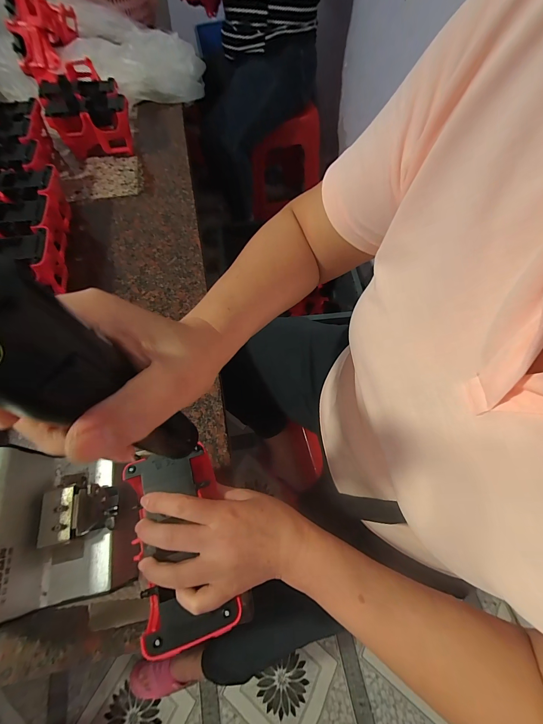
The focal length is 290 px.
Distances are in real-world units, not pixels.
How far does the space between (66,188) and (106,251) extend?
0.20 meters

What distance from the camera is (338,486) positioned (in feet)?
1.24

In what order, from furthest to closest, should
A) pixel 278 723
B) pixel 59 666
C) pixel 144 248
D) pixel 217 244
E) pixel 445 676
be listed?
pixel 217 244, pixel 278 723, pixel 144 248, pixel 59 666, pixel 445 676

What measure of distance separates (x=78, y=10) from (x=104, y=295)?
1.13m

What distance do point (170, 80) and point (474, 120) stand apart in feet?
2.97

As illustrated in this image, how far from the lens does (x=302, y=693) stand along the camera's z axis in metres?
0.77

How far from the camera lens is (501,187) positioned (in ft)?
0.50

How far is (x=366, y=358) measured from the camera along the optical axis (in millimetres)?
237

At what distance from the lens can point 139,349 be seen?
134mm

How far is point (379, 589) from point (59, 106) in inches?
37.37

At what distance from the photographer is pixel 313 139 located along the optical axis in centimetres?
121.7

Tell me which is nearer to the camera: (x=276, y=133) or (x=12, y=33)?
(x=12, y=33)

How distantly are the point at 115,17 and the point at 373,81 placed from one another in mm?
813

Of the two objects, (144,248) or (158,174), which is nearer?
(144,248)

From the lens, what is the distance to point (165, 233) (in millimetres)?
563

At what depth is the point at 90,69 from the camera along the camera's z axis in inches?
26.84

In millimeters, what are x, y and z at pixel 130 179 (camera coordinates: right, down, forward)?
(-305, -394, 634)

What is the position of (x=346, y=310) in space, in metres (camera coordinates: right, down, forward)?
(0.224, -0.153, 0.883)

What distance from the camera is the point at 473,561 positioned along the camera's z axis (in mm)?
174

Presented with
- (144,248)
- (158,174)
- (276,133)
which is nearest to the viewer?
(144,248)

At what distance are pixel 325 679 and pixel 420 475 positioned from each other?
98.4 cm

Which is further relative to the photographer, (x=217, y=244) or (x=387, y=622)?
(x=217, y=244)

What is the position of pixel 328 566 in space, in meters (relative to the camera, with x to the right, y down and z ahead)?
(0.049, 0.177, 0.254)
